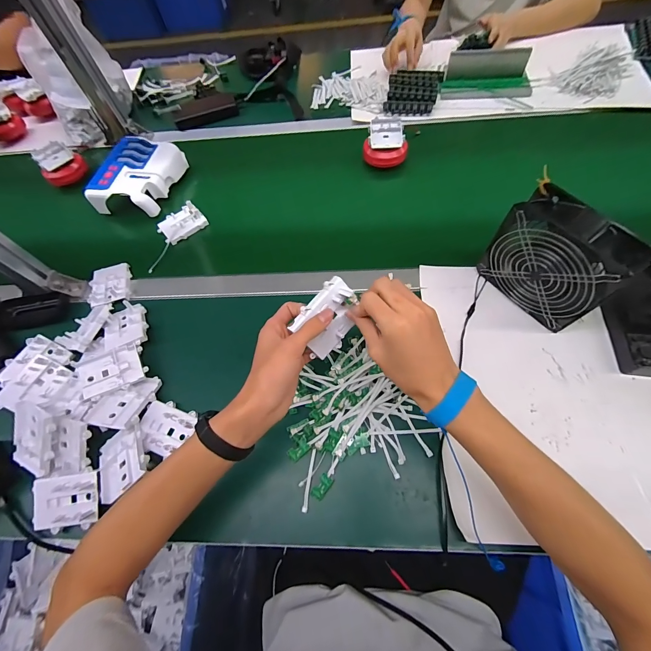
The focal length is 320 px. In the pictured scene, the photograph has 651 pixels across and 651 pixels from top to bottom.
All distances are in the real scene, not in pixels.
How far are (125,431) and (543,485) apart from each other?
1.575ft

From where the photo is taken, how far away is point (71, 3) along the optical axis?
2.193 ft

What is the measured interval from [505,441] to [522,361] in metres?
0.202

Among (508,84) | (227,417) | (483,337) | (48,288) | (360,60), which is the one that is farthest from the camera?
(360,60)

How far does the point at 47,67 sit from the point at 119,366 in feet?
2.330

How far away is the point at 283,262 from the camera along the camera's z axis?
718mm

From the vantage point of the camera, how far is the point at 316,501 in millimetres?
387

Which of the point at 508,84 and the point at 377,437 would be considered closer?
the point at 377,437

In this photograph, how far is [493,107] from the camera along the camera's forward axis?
2.335 feet

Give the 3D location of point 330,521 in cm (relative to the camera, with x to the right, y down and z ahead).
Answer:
(0.6, 23.4, 38.0)

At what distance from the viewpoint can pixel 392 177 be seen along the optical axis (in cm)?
71.1

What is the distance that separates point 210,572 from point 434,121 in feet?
3.198

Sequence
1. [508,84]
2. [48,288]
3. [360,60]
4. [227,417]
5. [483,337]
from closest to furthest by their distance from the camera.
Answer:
[227,417], [483,337], [48,288], [508,84], [360,60]

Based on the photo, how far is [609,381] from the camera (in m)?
0.424

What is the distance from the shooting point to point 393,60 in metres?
0.737

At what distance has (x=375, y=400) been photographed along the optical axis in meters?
0.430

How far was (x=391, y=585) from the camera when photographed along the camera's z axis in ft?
1.477

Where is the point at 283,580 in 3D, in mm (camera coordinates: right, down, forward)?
(-63, 385, 481)

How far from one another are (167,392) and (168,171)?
459 millimetres

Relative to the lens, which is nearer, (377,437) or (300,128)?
(377,437)

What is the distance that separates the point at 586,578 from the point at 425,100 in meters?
0.841

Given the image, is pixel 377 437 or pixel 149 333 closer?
pixel 377 437

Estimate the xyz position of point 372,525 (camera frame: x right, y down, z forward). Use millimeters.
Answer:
(55, 238, 379)
